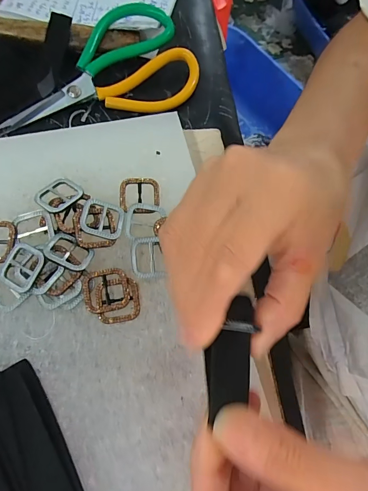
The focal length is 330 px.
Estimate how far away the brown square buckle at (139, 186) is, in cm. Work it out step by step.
Edges: (119, 195), (159, 195)
Actual size ≈ 2.9 cm
Size in the image = 159 − 119 = 40 px
Depth = focal length × actual size / size in the image = 330 × 2.9 / 40 = 23.9 cm
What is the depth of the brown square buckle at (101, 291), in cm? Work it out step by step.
Edges: (82, 290), (128, 290)
Actual size ≈ 3.0 cm
Size in the image = 128 − 82 = 46 px
Depth = focal length × actual size / size in the image = 330 × 3.0 / 46 = 21.5 cm
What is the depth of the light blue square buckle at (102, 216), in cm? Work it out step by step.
Edges: (81, 213), (122, 226)
Actual size ≈ 3.0 cm
Size in the image = √((122 − 81)² + (226 − 213)²) = 43 px
Depth = focal length × actual size / size in the image = 330 × 3.0 / 43 = 23.0 cm
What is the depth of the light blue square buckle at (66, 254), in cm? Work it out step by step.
Edges: (49, 240), (87, 266)
Actual size ≈ 3.0 cm
Size in the image = √((87 − 49)² + (266 − 240)²) = 46 px
Depth = focal length × actual size / size in the image = 330 × 3.0 / 46 = 21.5 cm
